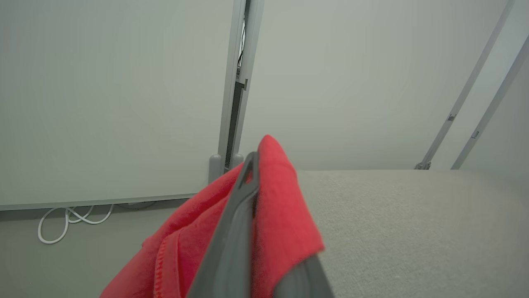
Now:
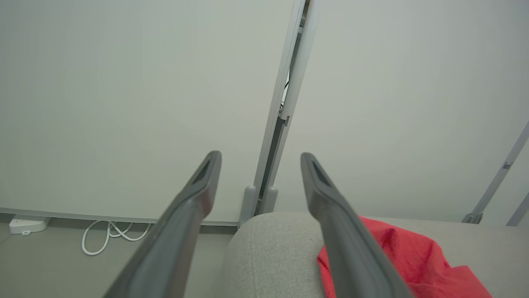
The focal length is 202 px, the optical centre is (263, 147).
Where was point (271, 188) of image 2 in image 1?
[236, 155]
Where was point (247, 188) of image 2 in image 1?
[211, 158]
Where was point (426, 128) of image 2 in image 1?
[380, 86]
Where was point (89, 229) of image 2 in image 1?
[44, 218]
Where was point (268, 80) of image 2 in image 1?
[220, 39]
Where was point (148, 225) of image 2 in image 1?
[111, 206]
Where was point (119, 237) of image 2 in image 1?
[80, 222]
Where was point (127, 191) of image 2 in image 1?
[78, 173]
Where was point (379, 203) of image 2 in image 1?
[340, 161]
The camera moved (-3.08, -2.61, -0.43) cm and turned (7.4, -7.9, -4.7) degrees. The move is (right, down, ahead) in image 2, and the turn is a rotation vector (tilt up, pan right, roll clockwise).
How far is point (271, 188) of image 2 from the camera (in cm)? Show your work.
Match in image 1: (236, 155)
Lens distortion: small
With the camera's turn undone = (236, 155) rotated by (-7.4, 7.9, 4.7) degrees = (262, 180)
Disparity in x = 262 - 271 = -9 px, too small to triangulate
Depth by eye ≈ 71.9 cm
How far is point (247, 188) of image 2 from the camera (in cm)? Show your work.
Match in image 1: (211, 158)
Lens distortion: small
With the camera's turn undone = (211, 158) rotated by (-7.4, 7.9, 4.7) degrees = (238, 181)
Disparity in x = 238 - 247 = -9 px, too small to triangulate
Depth by eye ≈ 70.1 cm
